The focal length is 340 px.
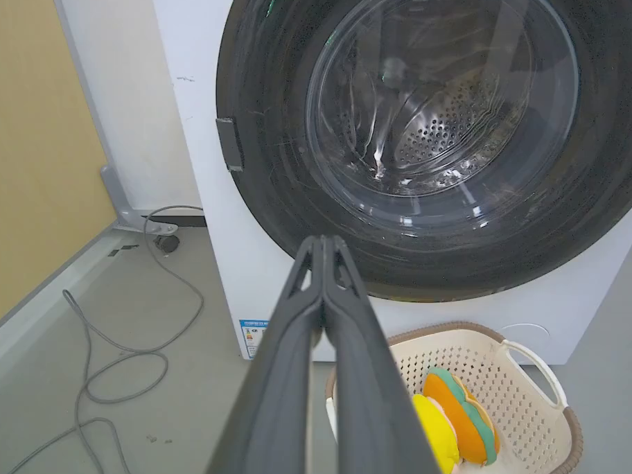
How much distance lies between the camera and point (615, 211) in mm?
371

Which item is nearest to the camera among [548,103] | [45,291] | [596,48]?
[596,48]

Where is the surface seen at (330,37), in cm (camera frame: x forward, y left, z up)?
(35.6, -1.5, 21.6)

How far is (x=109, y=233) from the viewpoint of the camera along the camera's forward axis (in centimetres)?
111.1

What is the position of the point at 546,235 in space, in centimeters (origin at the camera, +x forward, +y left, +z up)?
(41.1, -29.1, 0.1)

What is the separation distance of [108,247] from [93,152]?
0.303 m

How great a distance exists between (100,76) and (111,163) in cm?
25.6

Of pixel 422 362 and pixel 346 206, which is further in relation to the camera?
pixel 422 362

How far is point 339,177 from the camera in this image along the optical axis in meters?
0.463

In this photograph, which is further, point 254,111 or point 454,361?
point 454,361

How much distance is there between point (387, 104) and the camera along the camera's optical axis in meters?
0.416

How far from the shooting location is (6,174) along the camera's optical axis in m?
0.741

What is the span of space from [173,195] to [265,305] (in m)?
0.727

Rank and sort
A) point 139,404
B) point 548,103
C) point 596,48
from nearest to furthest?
1. point 596,48
2. point 548,103
3. point 139,404

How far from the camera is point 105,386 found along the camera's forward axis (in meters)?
0.692

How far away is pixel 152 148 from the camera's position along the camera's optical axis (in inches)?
41.40

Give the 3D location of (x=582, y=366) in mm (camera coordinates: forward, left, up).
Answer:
(632, -520, -254)

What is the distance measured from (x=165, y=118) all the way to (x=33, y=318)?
0.623m

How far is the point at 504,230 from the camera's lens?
42.8 cm

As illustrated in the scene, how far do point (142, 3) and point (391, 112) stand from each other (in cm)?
80.6

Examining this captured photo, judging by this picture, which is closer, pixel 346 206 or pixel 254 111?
pixel 254 111

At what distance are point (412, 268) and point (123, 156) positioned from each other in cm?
100.0

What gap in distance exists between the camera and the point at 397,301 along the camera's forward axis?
54.6 centimetres
